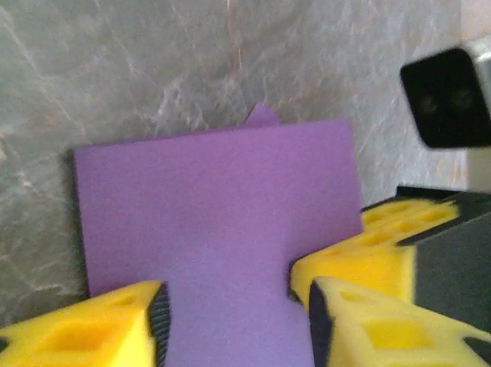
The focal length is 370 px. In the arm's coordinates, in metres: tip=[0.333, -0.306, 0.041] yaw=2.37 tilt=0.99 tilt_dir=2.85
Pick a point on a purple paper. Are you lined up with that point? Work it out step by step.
Purple paper: at (221, 206)
Where the gripper would land if lowered vertically: (191, 282)
Error right in the picture ≈ 0.010 m
Error up in the picture ≈ 0.020 m
Picture right, in the arm's axes = (cos(yaw), sin(yaw)) = (cos(2.37), sin(2.37)) = (-0.717, 0.697)
Picture up, in the arm's axes = (-sin(yaw), cos(yaw)) = (-0.697, -0.717)
Move = error right × picture right + error up × picture up = 0.010 × (-0.717, 0.697) + 0.020 × (-0.697, -0.717) = (-0.021, -0.007) m
Goal = tip + move = (0.333, -0.306) + (-0.021, -0.007) = (0.312, -0.313) m
Distance to move = √((-0.021)² + (-0.007)²) = 0.022 m
Lined up (within 0.02 m)? 0.022 ≥ 0.02, so no
